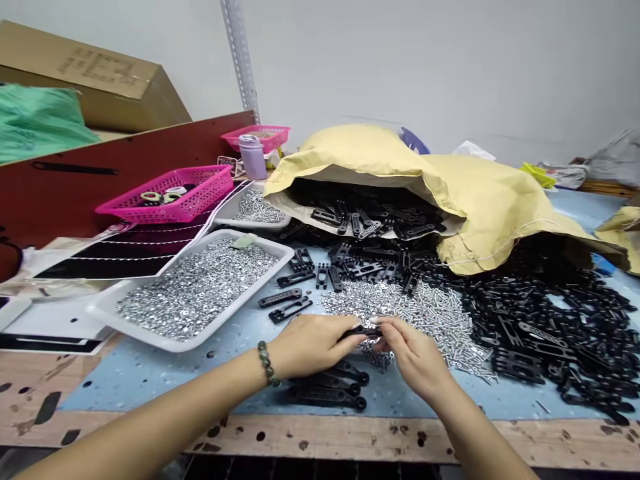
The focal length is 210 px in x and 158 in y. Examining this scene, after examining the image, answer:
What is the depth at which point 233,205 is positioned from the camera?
615mm

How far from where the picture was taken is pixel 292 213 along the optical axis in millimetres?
443

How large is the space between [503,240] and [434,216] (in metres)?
0.167

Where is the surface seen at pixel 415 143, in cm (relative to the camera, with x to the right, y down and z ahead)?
(54.5, -72.9, 112.7)

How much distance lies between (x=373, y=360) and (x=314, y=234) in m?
0.340

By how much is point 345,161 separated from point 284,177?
0.455ft

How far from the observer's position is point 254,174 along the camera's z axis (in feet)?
2.592

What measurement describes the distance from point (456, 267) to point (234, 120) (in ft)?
3.296

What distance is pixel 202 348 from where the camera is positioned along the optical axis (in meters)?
0.332

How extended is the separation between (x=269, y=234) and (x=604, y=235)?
1141mm

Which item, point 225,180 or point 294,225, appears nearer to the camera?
point 294,225

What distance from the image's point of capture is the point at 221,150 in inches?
33.14

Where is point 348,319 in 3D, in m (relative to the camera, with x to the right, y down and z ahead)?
(0.037, 0.135, 0.265)

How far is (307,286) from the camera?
0.426m

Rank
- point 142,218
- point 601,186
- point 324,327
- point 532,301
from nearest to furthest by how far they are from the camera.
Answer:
point 324,327
point 532,301
point 142,218
point 601,186

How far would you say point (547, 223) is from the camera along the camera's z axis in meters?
0.312

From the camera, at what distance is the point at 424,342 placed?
0.232 m

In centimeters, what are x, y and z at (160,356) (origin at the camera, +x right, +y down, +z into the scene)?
(-21.6, 21.5, 32.7)

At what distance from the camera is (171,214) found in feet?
1.543

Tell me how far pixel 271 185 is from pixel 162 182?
0.363 metres

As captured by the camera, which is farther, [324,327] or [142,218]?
[142,218]

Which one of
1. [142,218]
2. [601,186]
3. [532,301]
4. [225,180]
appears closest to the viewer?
[532,301]

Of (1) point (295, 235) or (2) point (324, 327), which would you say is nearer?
(2) point (324, 327)
